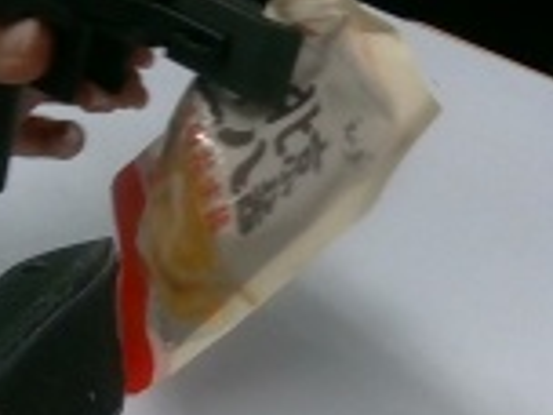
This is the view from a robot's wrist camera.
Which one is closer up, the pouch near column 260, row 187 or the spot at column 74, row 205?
pouch near column 260, row 187
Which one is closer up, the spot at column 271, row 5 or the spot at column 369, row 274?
spot at column 271, row 5
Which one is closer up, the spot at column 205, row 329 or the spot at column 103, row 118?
spot at column 205, row 329
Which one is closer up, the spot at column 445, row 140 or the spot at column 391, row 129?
spot at column 391, row 129
